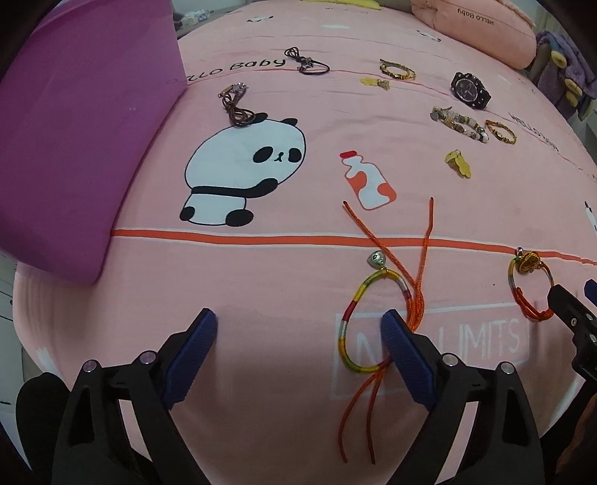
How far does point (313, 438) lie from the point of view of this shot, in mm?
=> 88mm.
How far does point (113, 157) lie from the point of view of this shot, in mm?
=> 128mm.
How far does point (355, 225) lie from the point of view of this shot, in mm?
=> 132mm.
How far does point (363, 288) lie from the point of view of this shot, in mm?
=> 116mm.
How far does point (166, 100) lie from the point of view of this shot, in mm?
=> 188mm.
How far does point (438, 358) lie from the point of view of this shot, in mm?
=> 68mm.
